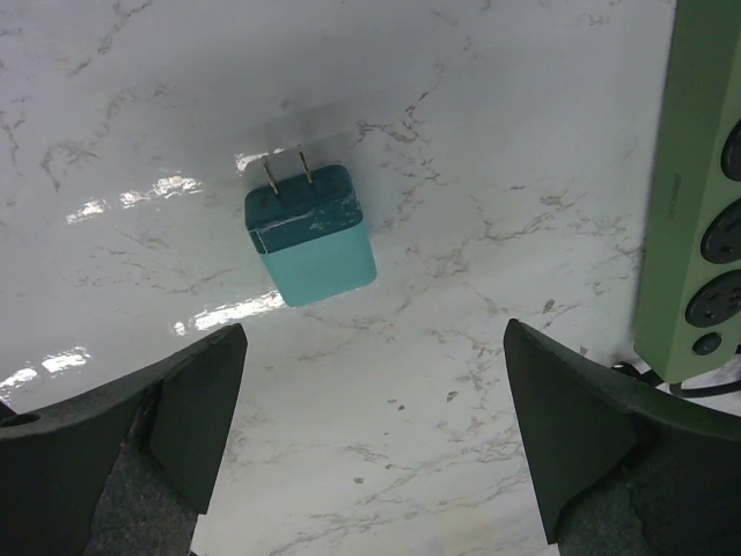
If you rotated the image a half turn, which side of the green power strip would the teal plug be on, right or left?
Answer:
right
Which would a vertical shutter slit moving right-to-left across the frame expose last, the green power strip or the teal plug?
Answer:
the teal plug
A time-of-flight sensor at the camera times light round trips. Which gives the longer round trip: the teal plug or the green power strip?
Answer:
the green power strip
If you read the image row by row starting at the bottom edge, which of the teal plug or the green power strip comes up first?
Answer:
the green power strip
